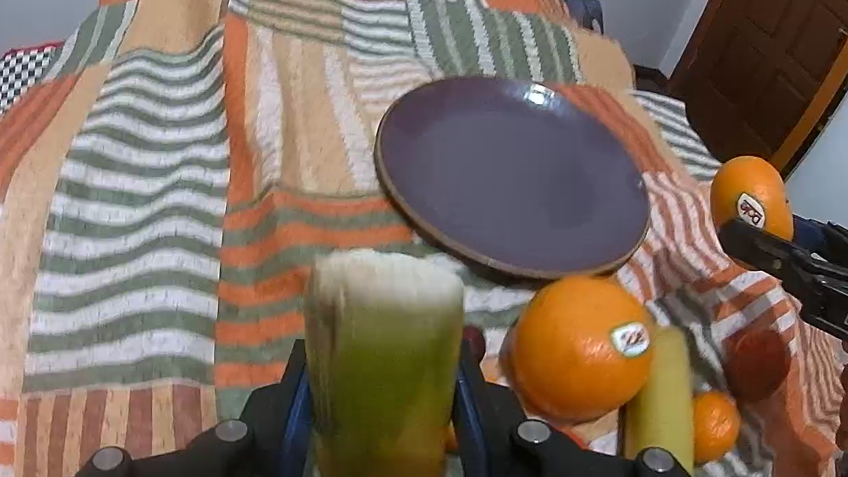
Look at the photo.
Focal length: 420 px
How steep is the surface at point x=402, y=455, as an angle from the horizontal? 52°
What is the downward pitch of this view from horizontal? 47°
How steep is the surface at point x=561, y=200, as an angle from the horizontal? 4°
